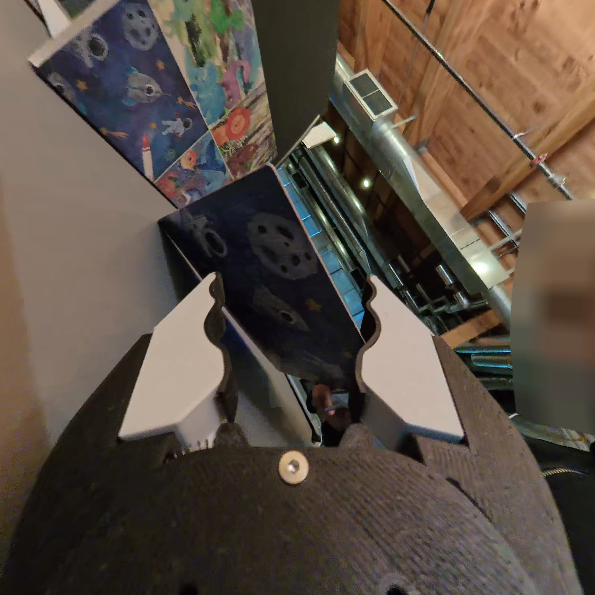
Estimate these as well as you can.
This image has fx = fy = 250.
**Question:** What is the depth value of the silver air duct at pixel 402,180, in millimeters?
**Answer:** around 2892 millimeters

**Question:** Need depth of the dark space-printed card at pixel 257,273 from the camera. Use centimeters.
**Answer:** around 22.1 centimeters

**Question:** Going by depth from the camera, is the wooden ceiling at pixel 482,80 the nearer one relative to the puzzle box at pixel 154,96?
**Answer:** nope

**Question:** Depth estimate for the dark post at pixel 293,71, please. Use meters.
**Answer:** around 0.434 meters

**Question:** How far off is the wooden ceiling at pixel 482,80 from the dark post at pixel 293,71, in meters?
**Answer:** around 3.211 meters

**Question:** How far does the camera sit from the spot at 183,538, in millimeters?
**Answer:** around 41 millimeters

